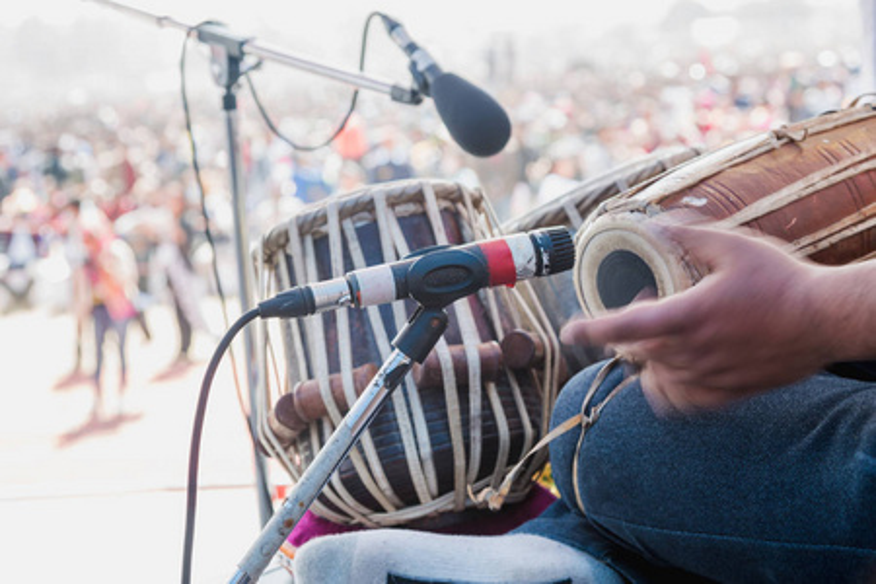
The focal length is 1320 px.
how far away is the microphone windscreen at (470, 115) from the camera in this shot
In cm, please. 108.4
